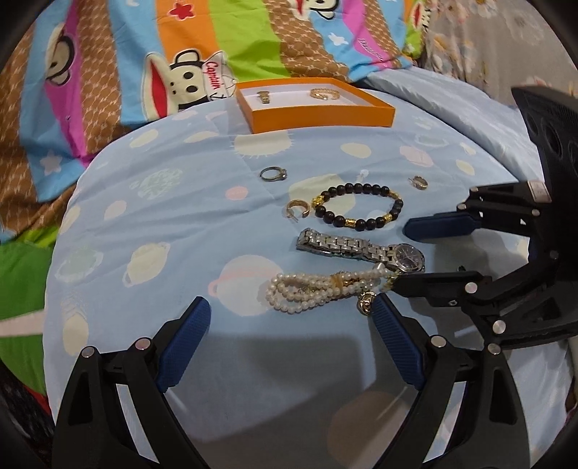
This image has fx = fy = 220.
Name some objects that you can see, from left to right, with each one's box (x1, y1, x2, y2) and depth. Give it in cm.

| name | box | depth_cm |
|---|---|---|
| orange box | [236, 78, 395, 133] | 24.3 |
| silver ring | [259, 166, 287, 182] | 19.5 |
| white pearl necklace | [265, 263, 399, 314] | 12.1 |
| gold hoop earring | [285, 200, 310, 222] | 16.4 |
| silver wristwatch | [296, 228, 425, 273] | 13.2 |
| gold bracelet | [310, 88, 340, 100] | 37.0 |

